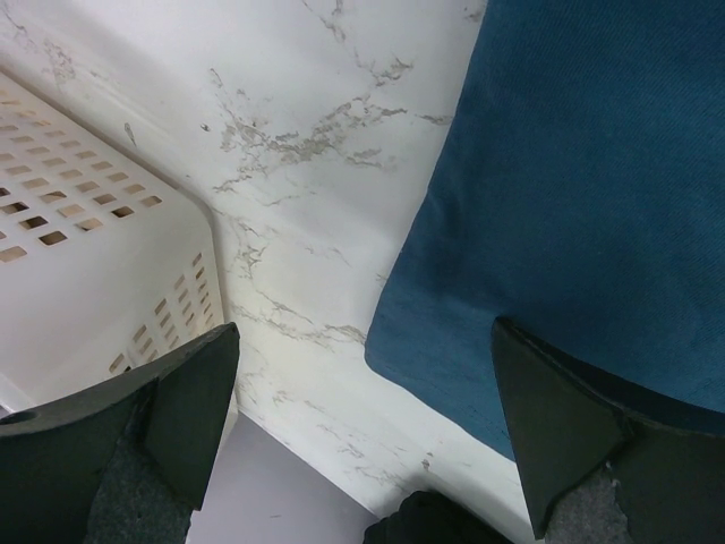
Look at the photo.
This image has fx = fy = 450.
closer to camera (the spot at pixel (x=135, y=334) vs the spot at pixel (x=147, y=449)): the spot at pixel (x=147, y=449)
the spot at pixel (x=394, y=363) vs the spot at pixel (x=546, y=495) closest: the spot at pixel (x=546, y=495)
camera depth of the spot at pixel (x=222, y=47): 14.1 cm
further back: the spot at pixel (x=103, y=31) or the spot at pixel (x=84, y=142): the spot at pixel (x=84, y=142)
Distance (the spot at pixel (x=84, y=142), the spot at pixel (x=103, y=31)): 5.7 cm
the spot at pixel (x=394, y=363)–the spot at pixel (x=222, y=47) distance: 13.8 cm
